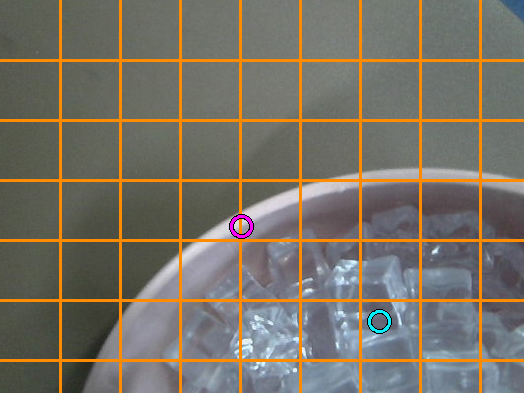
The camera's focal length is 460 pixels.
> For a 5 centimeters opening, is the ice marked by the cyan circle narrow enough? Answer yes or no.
Yes.
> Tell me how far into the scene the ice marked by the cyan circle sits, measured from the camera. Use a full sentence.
Looking through the camera, the ice marked by the cyan circle is about 16 centimeters away.
